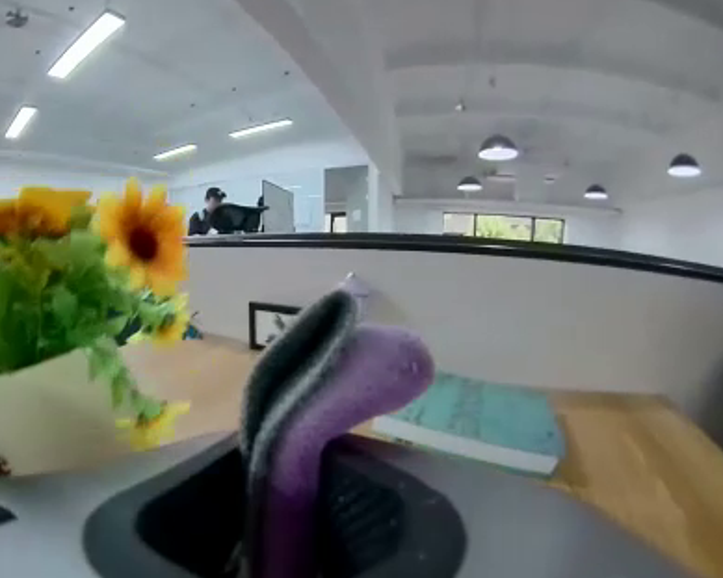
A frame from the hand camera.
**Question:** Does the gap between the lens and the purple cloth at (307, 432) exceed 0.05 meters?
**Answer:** yes

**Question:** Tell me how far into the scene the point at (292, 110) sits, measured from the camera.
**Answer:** 4.250 meters

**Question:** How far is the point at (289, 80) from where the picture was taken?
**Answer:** 3.493 meters

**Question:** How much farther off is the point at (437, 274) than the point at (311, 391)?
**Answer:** 0.434 meters

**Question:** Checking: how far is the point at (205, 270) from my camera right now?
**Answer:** 0.623 meters

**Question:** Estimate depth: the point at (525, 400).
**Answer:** 0.410 meters

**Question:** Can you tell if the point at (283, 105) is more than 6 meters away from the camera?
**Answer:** no

